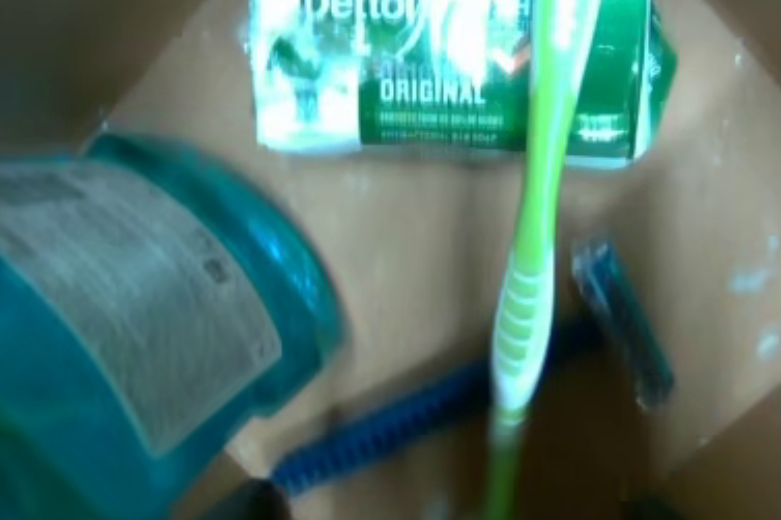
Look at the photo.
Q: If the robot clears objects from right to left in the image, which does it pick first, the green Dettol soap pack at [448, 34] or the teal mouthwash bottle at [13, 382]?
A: The green Dettol soap pack
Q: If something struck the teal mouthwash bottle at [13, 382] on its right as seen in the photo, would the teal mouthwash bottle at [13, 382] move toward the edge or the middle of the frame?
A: The edge
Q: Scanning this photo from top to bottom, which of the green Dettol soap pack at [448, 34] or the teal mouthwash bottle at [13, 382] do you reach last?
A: The teal mouthwash bottle
